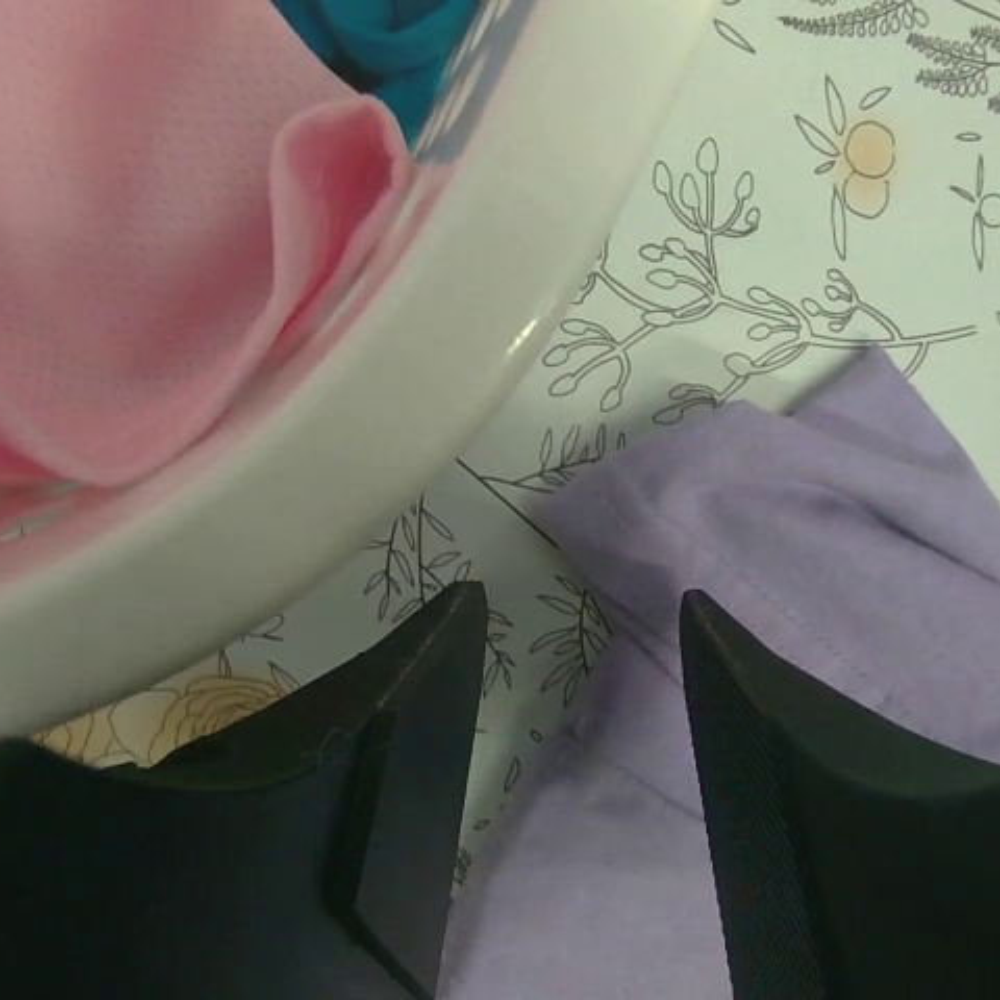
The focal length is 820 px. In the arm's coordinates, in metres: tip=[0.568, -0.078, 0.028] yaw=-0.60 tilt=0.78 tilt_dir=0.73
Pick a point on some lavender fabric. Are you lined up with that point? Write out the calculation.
Lavender fabric: pixel (842, 526)
Going straight down, the gripper lands at: (568, 597)
Gap right in the image ~ 0.052 m
Gap up in the image ~ 0.015 m
Image right, in the arm's axes = (cos(yaw), sin(yaw)) = (cos(-0.60), sin(-0.60)) = (0.825, -0.565)
Image up, in the arm's axes = (-sin(yaw), cos(yaw)) = (0.565, 0.825)
Move = gap right * image right + gap up * image up = 0.052 * (0.825, -0.565) + 0.015 * (0.565, 0.825) = (0.051, -0.017) m
Target = tip + move = (0.568, -0.078) + (0.051, -0.017) = (0.619, -0.095) m
Length of the move = sqrt(0.051**2 + (-0.017)**2) = 0.054 m
Lined up (within 0.02 m)? 0.054 >= 0.02, so no
